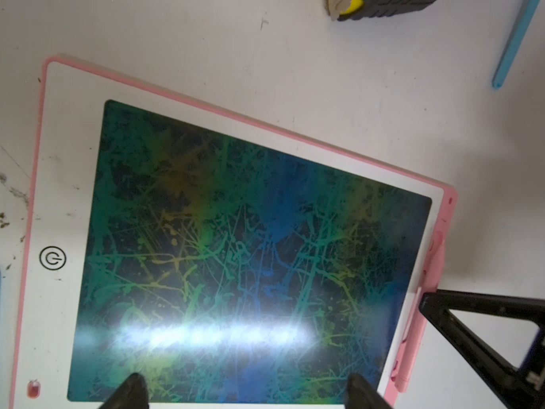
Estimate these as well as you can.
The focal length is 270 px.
(1) Could you work out how far sideways the hand has to go to line up with the blue stylus at (511, 45) (centimetres)? Just the number. Positive means right.
Solution: 20.6
(2) What distance separates the blue stylus at (511, 45) from the camera (centimetres)? Just the number.
Solution: 20.6
